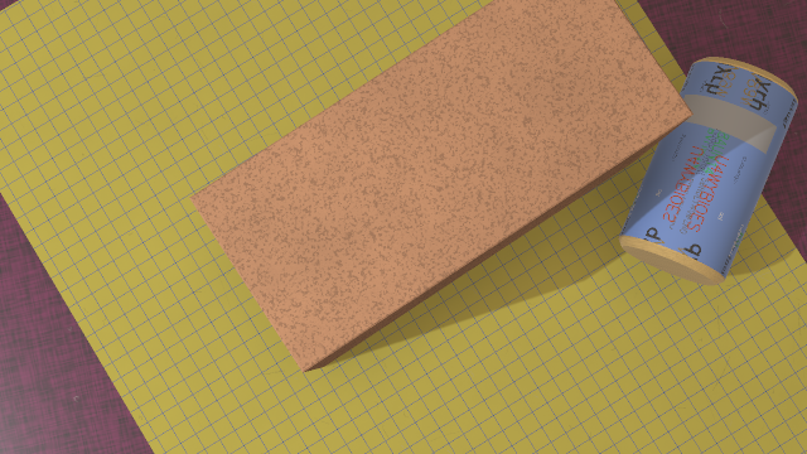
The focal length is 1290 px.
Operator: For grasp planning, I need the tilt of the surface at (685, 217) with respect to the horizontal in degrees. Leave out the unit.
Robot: 12
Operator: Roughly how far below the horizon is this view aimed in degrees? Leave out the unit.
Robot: 85
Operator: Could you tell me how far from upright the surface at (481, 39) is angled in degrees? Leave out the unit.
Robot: 90
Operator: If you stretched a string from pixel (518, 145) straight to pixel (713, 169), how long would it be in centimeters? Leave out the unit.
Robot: 15.6
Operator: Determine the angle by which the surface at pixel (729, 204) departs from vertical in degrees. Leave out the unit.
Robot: 65
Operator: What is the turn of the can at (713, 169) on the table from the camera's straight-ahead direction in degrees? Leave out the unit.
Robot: 24
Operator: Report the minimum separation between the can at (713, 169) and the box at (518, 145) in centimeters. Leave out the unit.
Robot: 0.6
